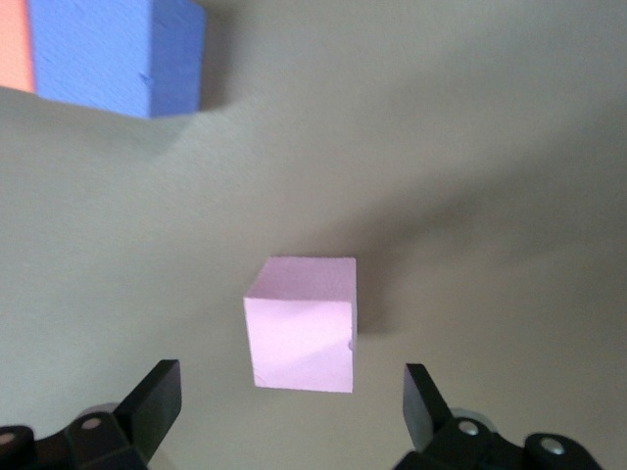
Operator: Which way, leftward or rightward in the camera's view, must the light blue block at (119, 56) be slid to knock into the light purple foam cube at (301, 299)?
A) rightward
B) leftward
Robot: A) rightward
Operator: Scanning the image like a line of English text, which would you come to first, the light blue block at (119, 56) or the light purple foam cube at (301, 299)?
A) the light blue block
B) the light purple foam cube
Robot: A) the light blue block
